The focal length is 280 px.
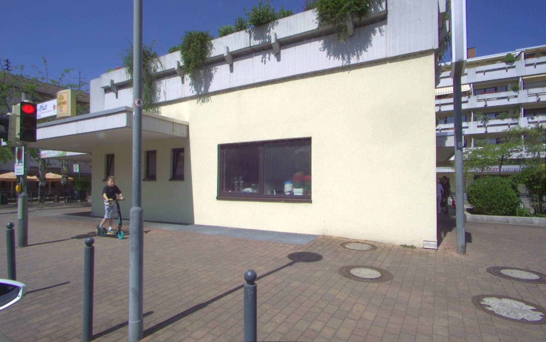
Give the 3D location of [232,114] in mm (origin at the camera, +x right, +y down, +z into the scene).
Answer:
(-1168, -1688, 8026)

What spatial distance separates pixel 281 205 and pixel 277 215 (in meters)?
0.27

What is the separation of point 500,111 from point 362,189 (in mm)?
33807

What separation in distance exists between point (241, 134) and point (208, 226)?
2764 mm

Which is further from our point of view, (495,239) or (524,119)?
(524,119)

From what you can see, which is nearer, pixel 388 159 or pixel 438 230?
pixel 438 230

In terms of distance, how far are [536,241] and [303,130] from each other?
6005 mm

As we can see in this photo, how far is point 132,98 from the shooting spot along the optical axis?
8.35 feet

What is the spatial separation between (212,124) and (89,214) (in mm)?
7239

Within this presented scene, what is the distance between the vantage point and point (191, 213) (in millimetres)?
8702

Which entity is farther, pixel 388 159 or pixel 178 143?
pixel 178 143

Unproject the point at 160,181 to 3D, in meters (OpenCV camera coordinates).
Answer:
(-3.80, 0.15, 9.38)

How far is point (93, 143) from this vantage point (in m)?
10.5

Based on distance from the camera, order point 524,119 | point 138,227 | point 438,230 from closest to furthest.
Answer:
point 438,230
point 138,227
point 524,119

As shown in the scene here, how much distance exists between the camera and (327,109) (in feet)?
22.0

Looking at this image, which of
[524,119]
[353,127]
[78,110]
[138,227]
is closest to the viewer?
[353,127]

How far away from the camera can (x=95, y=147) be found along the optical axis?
1123 centimetres

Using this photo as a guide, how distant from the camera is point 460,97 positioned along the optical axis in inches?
209

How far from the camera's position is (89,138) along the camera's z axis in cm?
926

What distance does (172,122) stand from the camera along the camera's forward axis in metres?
8.27

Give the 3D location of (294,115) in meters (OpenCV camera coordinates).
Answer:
(0.54, -1.48, 7.09)

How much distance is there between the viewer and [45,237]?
270 inches

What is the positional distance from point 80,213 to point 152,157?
15.7ft
